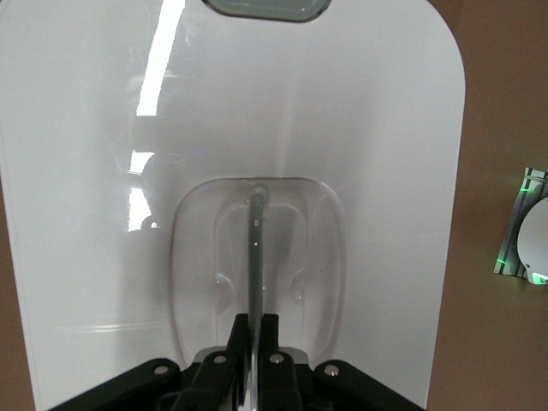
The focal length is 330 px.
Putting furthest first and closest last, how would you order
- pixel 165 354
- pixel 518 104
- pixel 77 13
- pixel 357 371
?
pixel 518 104 > pixel 165 354 > pixel 77 13 > pixel 357 371

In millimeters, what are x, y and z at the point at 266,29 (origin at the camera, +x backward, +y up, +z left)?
(-176, 96, 5)

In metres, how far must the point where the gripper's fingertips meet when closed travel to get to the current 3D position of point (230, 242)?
0.052

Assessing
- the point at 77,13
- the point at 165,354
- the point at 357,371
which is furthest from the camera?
the point at 165,354

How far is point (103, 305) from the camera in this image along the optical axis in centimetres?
18.5

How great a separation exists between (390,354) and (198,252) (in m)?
0.142

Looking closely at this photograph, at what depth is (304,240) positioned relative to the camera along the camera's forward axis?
0.199 metres

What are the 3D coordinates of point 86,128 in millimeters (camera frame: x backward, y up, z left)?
(-169, 41, 97)

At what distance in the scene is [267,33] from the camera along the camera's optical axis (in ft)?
0.578

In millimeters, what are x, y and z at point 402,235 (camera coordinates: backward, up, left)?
(-205, -16, -78)

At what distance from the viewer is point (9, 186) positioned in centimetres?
15.7

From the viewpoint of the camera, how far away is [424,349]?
22.1 cm

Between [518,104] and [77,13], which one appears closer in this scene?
[77,13]

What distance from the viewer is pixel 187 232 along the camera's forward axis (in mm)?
189

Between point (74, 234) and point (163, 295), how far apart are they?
0.059 m

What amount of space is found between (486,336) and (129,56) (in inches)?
24.74

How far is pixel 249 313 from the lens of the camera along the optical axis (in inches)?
6.67

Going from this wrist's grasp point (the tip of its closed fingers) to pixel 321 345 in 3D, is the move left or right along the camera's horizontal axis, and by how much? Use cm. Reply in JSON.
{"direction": "right", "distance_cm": 3.9}

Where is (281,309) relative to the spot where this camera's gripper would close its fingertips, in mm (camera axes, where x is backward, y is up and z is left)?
(-37, 1, -13)

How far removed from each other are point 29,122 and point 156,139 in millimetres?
57

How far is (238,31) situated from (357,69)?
2.70 inches

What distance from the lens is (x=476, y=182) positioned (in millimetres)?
488

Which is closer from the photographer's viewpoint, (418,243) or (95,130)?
(95,130)

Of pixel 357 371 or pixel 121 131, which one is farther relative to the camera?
pixel 121 131

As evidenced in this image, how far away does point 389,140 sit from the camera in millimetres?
196

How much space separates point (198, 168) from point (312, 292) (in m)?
0.101

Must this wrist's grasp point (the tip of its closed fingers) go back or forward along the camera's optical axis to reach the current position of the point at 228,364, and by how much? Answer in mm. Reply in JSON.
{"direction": "back", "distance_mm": 49}
